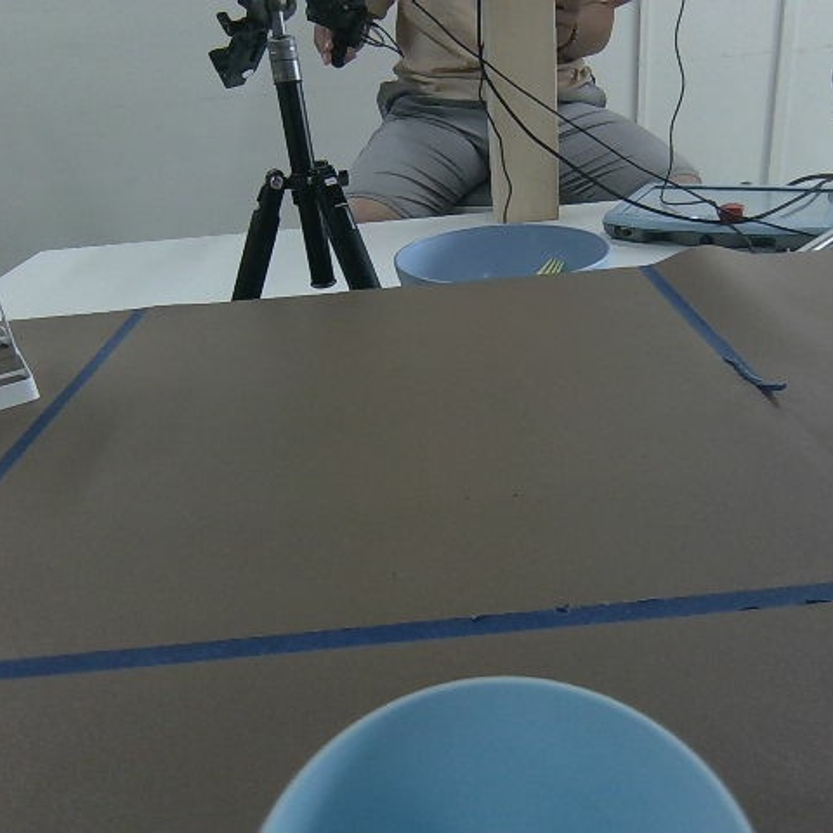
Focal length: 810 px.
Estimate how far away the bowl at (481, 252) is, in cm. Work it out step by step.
True size ≈ 19.8 cm
Edges: (394, 262), (606, 240)
Size in pixels = √((606 - 394)² + (262 - 240)²) = 213 px
Distance = focal length · true size / size in pixels = 810 · 19.8 / 213 = 75.3 cm
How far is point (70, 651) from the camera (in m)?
0.293
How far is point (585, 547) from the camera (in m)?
0.326
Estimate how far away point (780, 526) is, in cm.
32.8
